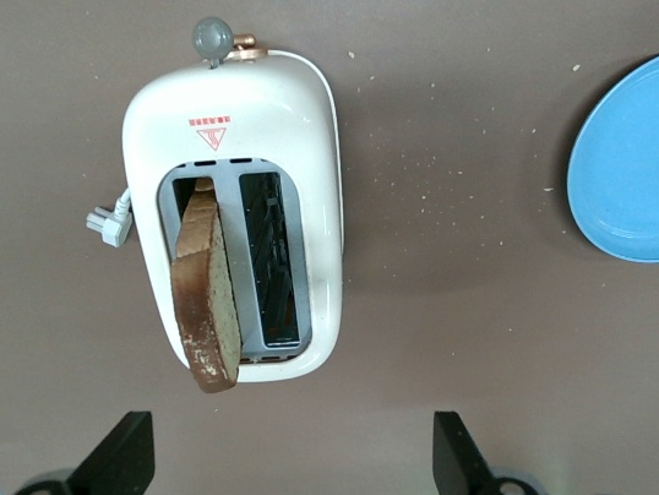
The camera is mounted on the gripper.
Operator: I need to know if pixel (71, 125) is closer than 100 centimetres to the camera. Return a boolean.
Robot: True
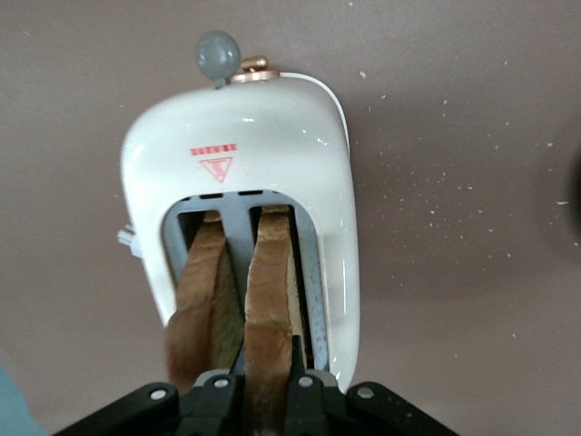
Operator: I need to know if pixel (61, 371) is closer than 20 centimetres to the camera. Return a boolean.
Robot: False
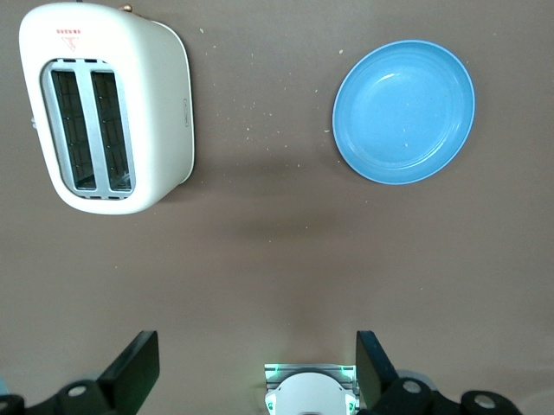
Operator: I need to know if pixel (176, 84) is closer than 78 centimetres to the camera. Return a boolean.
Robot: True
